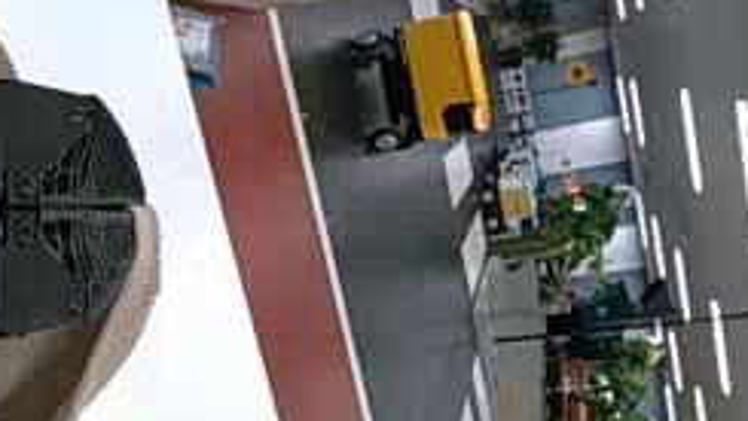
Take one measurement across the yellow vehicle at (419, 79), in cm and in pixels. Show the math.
True span ≈ 69.3 cm
Edge pixels: (408, 26), (433, 139)
Span in pixels = √((433 − 408)² + (139 − 26)²) = 116 px
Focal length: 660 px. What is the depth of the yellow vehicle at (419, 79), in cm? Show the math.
Depth = focal length × true span / span in pixels = 660 × 69.3 / 116 = 394.3 cm
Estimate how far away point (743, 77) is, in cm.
555.5
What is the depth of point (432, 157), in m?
6.21
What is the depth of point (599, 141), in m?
10.55
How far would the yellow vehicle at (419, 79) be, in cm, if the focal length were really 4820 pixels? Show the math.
Depth = focal length × true span / span in pixels = 4820 × 69.3 / 116 = 2879.5 cm
